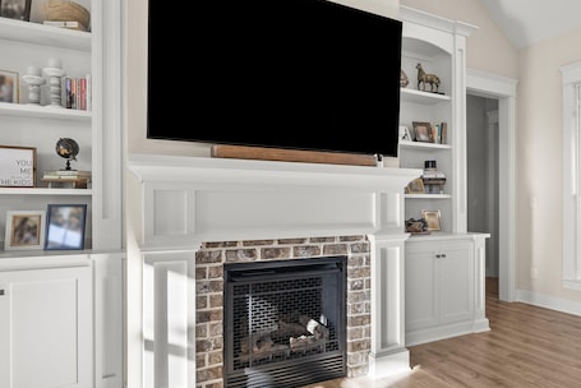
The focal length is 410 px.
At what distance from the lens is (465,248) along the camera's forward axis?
3.47 m

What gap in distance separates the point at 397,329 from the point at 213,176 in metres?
1.59

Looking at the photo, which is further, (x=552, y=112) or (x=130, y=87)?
(x=552, y=112)

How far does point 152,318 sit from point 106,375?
49 centimetres

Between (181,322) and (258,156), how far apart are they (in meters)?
0.95

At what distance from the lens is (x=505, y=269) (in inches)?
182

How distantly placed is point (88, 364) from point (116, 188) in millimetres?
941

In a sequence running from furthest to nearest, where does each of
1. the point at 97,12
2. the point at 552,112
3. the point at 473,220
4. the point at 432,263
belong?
the point at 473,220
the point at 552,112
the point at 432,263
the point at 97,12

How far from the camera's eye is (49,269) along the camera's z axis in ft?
6.82

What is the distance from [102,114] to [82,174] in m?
0.36

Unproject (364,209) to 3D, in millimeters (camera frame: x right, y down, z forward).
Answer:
(467, 104, 2604)

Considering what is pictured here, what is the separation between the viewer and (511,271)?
457 centimetres

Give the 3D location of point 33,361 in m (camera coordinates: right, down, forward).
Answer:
(-1.27, 0.83, 2.04)

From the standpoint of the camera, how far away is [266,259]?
236 cm

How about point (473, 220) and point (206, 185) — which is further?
point (473, 220)

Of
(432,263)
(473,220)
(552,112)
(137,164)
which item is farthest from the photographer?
(473,220)

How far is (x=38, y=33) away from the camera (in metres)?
2.30

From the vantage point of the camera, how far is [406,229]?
3491mm

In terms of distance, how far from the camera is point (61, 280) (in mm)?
2099

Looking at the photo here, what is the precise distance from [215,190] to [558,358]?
269 centimetres

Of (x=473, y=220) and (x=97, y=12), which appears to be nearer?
(x=97, y=12)

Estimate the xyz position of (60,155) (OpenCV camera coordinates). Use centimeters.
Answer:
(-131, -22, 238)

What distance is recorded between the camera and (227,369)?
2.28m
